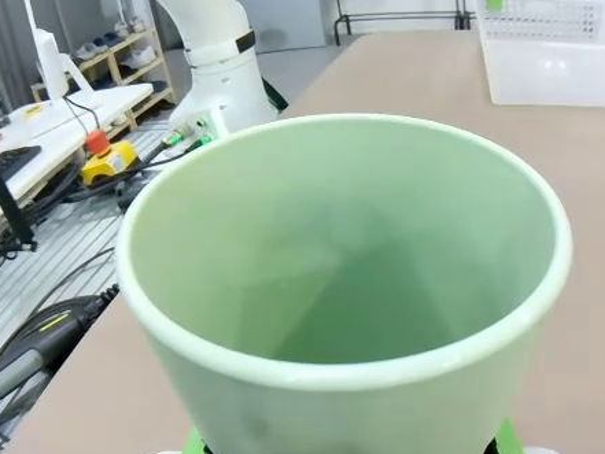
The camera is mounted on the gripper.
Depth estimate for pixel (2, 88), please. 2.306 m
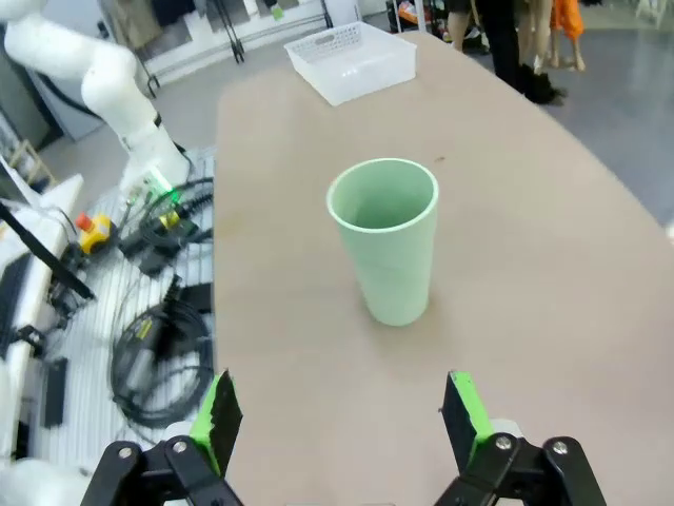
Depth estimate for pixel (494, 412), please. 0.315 m
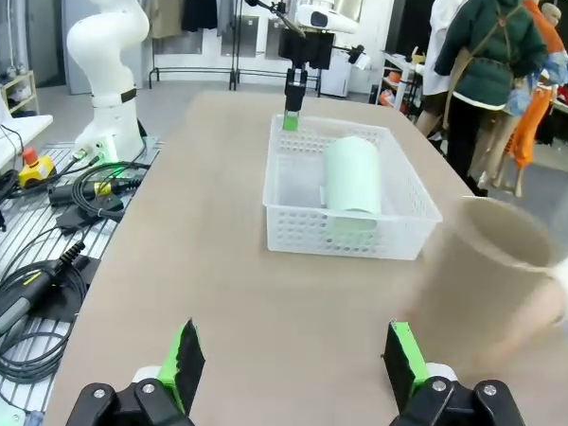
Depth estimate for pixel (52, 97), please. 3.268 m
